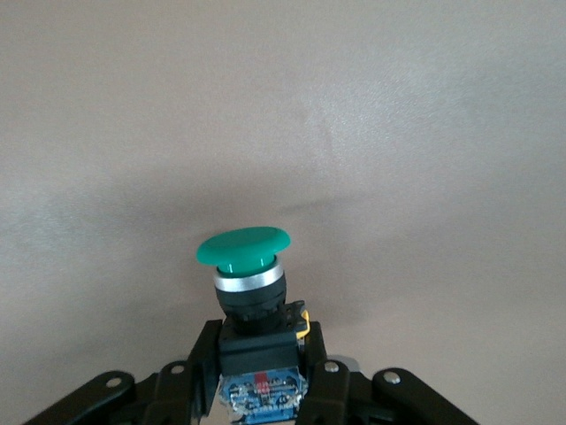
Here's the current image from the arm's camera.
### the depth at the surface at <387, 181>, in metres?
About 0.19 m.

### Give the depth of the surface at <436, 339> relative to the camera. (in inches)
About 8 in.

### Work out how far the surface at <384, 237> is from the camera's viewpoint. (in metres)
About 0.20 m.

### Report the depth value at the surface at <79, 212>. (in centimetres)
About 19 cm.

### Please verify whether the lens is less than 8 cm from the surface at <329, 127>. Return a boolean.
False

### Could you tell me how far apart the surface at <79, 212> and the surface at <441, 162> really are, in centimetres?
About 21 cm.

